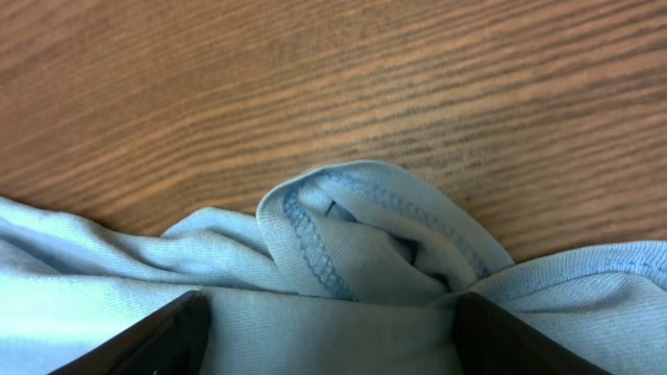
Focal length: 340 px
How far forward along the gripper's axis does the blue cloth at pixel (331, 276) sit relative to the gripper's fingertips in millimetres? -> 12 millimeters.
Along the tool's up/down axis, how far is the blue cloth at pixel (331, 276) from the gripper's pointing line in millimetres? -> 2 millimeters up.
